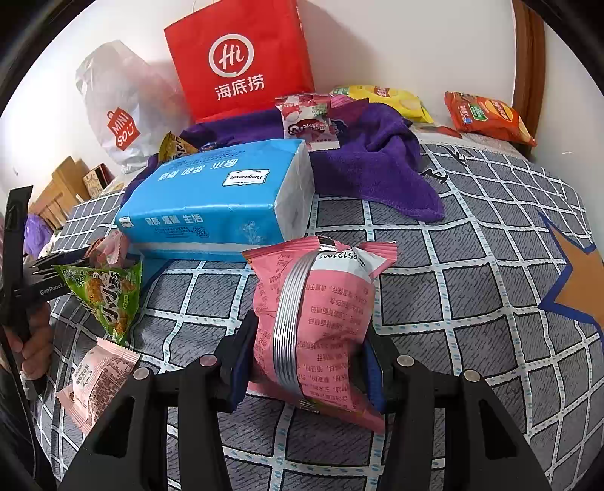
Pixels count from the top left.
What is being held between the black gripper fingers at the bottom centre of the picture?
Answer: It is a pink snack packet with a silver stripe down it.
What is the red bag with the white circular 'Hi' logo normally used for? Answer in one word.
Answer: Carrying
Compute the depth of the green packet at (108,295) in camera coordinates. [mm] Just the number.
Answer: 124
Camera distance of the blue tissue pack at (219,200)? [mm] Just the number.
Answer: 121
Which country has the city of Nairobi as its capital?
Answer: Nairobi is the capital of Kenya.
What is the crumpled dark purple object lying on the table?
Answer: It is a piece of purple cloth, like a towel.
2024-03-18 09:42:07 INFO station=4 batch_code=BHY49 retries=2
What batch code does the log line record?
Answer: BHY49
